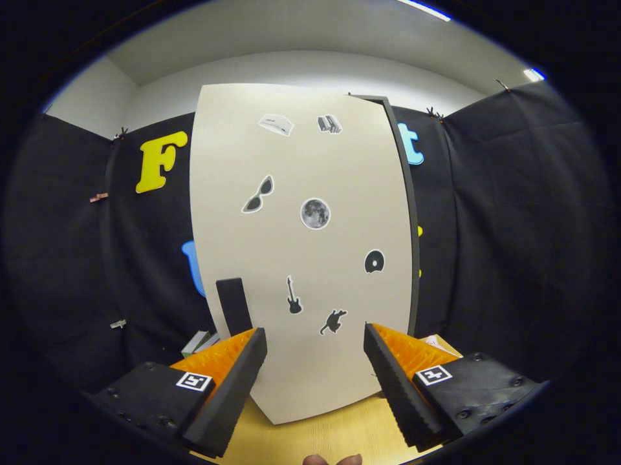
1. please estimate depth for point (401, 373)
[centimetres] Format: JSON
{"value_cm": 7.2}
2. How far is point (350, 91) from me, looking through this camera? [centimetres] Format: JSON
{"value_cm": 95.5}
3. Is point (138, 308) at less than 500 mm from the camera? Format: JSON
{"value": false}
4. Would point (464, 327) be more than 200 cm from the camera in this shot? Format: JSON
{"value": false}
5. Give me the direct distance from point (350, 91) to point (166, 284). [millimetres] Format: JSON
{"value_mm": 1512}
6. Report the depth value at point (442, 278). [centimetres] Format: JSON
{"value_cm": 103.3}
